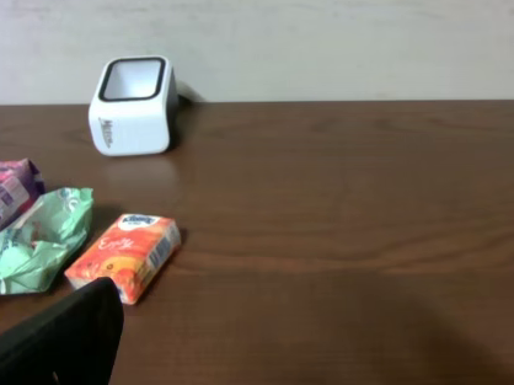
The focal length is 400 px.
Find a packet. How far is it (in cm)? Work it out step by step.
Position in the image: (15, 267)
Opposite edges: (0, 232), (55, 276)
Apparent size = sqrt((55 - 0)^2 + (276 - 232)^2) = 70 px
Physical size: about 5.2 cm
Distance = focal length * physical size / apparent size = 400 * 5.2 / 70 = 29.7 cm
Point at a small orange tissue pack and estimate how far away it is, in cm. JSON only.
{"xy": [124, 257], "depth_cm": 29.5}
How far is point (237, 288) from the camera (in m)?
0.309
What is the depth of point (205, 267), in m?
0.328
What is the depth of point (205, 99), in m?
0.622
